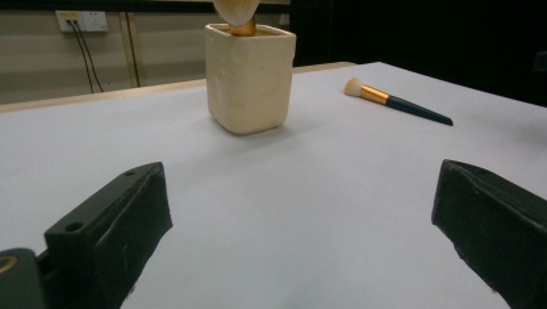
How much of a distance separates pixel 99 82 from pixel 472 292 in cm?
152.4

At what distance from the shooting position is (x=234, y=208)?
8.90 inches

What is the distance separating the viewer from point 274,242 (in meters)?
0.200

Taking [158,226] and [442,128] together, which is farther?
[442,128]

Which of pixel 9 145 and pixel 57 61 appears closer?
pixel 9 145

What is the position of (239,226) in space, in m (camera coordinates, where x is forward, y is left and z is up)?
(0.210, 0.025, -0.053)

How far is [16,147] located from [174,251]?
218 millimetres

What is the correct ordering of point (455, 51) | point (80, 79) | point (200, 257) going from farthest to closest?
point (80, 79)
point (455, 51)
point (200, 257)

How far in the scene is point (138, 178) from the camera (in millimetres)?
76

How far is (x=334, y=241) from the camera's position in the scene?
20.5 cm

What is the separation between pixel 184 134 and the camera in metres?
0.323

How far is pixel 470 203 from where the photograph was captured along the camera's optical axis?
0.072 metres

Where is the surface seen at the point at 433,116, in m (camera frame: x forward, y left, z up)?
(0.413, -0.232, 0.055)

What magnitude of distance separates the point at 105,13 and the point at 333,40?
108.5 centimetres

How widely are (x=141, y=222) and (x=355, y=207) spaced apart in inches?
7.73

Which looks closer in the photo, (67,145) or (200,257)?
(200,257)

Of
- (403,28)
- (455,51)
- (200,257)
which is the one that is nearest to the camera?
(200,257)

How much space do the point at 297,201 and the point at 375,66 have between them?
1.805 feet

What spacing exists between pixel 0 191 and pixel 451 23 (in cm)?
123.8

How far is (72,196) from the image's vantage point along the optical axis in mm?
223

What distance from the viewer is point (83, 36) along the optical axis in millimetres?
1194

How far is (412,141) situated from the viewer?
1.157 ft

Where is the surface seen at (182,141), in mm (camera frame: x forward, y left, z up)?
(309, 99, 14)
